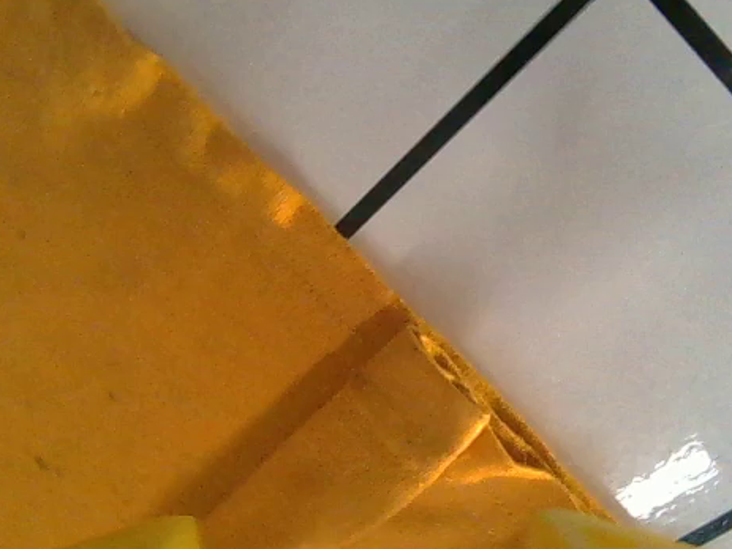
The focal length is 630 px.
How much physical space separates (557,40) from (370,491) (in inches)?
3.88

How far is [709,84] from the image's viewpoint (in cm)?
10.9

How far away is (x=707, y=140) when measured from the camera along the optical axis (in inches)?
4.37

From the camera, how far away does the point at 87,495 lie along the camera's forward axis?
0.16 m

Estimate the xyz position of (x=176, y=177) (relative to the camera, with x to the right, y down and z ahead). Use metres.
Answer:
(-0.040, -0.020, 0.133)

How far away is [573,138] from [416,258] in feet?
0.12

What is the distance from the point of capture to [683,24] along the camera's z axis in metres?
0.11

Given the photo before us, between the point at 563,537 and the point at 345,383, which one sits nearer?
the point at 563,537

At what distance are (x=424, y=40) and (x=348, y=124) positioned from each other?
0.02 meters

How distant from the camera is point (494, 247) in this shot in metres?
0.12

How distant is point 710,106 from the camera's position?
0.359 ft

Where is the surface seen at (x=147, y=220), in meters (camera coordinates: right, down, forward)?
(-0.049, -0.012, 0.139)

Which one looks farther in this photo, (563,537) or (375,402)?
(375,402)

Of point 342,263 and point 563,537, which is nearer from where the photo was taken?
point 563,537

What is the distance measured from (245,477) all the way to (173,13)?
10.6cm

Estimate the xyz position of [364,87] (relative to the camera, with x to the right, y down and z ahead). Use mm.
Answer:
(0, -35, 120)

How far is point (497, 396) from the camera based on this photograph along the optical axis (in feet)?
0.43

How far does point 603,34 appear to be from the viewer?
0.11 metres

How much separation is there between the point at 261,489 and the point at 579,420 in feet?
0.25

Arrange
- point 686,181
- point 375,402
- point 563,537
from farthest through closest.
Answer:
1. point 375,402
2. point 686,181
3. point 563,537

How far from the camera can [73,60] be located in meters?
0.13

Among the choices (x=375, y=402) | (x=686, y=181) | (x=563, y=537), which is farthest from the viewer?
(x=375, y=402)

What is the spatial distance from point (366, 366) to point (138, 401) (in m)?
0.06
